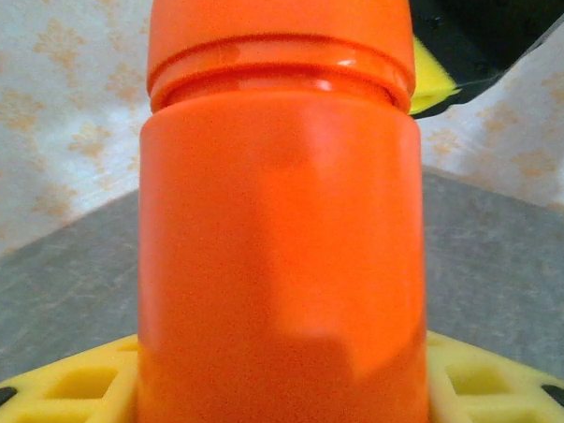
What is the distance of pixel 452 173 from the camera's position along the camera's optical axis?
2.181 feet

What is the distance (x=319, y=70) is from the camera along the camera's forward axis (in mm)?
55

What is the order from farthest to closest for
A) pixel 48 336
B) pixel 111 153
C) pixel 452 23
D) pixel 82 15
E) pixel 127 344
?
pixel 111 153 → pixel 82 15 → pixel 48 336 → pixel 452 23 → pixel 127 344

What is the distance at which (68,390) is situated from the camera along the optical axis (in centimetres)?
6.7

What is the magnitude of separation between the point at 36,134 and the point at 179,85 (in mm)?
491

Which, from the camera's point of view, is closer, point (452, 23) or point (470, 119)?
point (452, 23)

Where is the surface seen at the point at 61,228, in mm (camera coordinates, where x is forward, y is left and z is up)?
(504, 304, -24)

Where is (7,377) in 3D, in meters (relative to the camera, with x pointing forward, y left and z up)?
(0.326, 0.244, -0.147)

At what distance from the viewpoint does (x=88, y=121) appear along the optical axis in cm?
49.7

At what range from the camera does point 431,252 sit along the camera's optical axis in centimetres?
46.1

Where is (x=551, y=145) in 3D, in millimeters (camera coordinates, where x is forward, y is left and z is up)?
(552, -410, 100)

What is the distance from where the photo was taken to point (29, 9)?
403 mm

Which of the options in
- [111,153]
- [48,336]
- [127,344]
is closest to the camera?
[127,344]

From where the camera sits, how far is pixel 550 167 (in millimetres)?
566

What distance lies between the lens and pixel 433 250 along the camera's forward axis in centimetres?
46.2

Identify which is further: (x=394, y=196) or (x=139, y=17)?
(x=139, y=17)

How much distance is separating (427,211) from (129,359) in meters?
0.522

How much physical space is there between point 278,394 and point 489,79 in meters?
0.138

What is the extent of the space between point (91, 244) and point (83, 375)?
45.8cm

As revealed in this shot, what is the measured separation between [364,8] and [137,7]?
0.547 m

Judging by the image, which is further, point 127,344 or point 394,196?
point 127,344

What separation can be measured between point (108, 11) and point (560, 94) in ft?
2.068

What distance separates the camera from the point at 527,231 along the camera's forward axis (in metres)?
0.492
